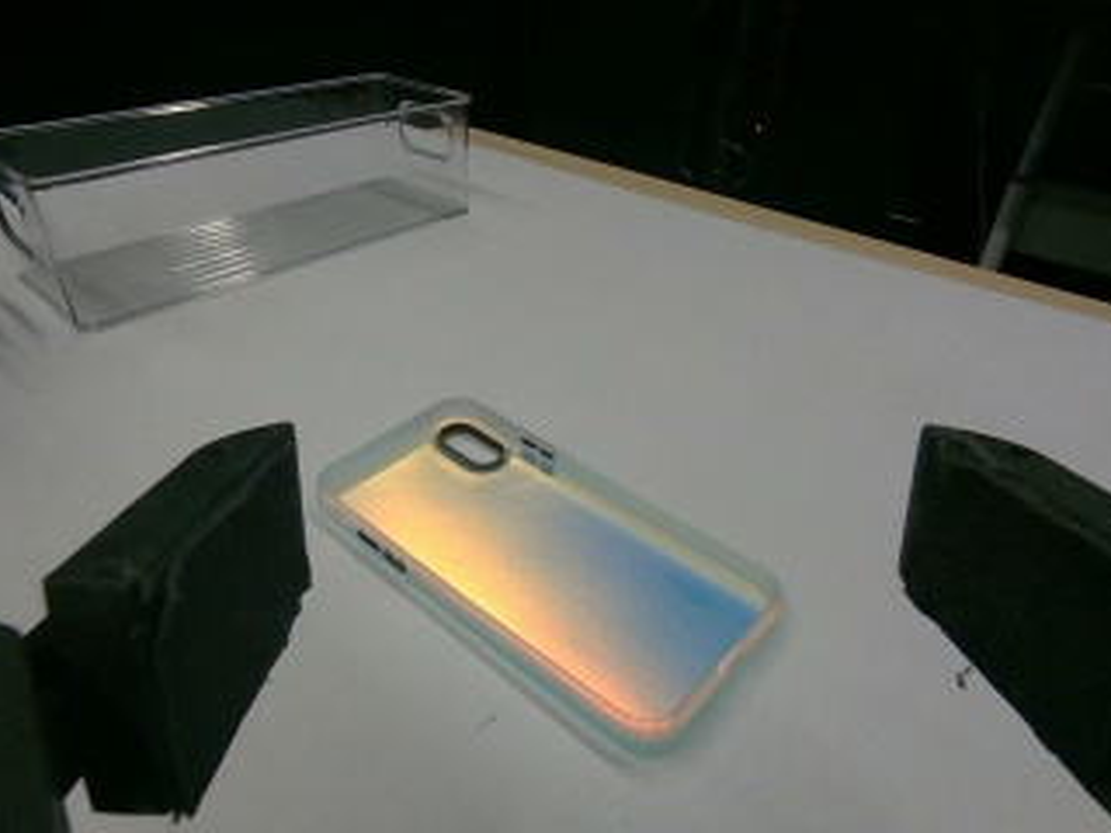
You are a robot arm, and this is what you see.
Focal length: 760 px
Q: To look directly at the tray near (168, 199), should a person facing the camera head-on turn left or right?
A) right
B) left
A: A
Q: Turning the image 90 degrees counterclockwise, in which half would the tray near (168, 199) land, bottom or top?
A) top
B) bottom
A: B
